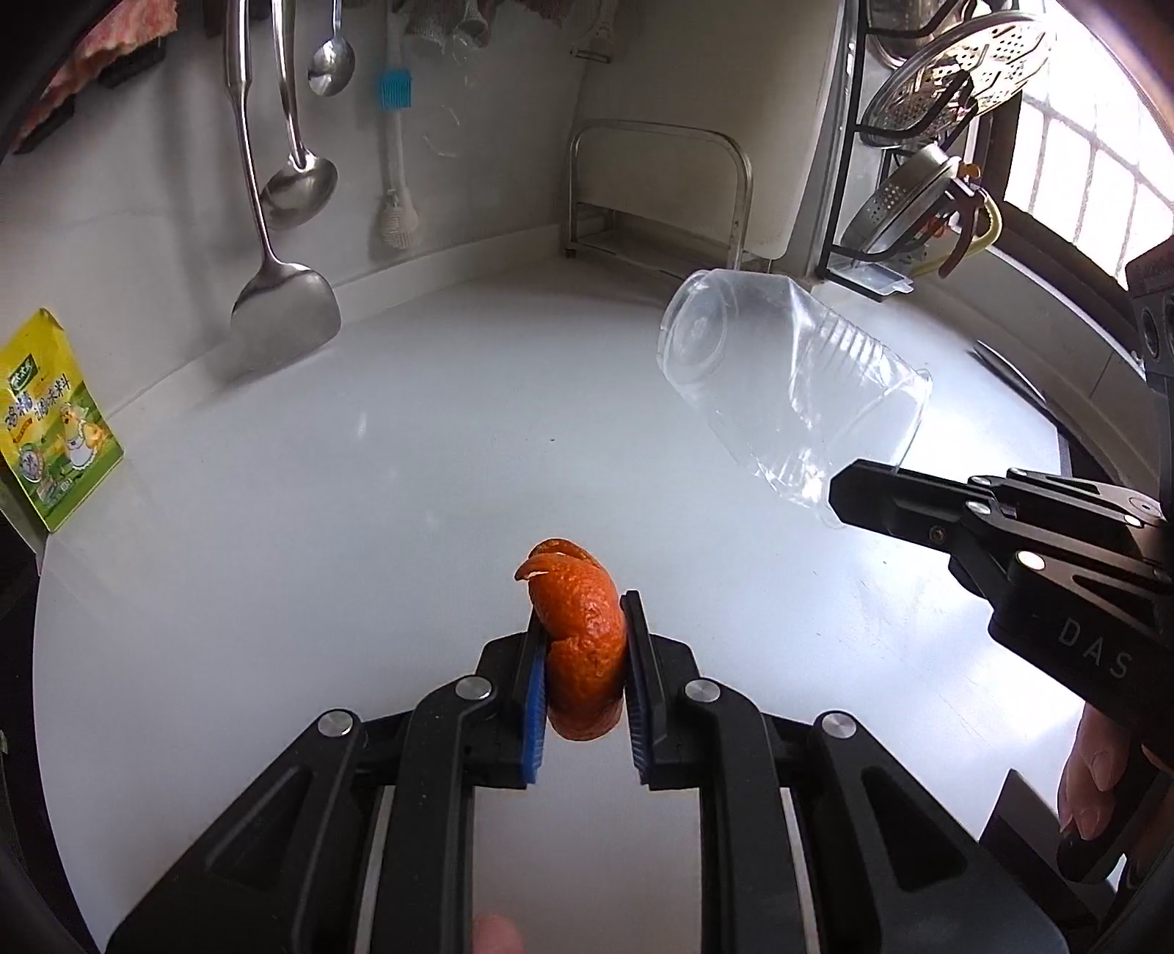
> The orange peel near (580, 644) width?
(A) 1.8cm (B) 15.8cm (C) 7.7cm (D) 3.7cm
(A)
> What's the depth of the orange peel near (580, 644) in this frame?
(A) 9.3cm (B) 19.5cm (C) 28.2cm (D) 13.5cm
(A)
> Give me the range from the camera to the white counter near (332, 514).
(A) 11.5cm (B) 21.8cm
(B)
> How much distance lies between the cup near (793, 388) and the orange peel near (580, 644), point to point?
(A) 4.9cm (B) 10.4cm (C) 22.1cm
(B)
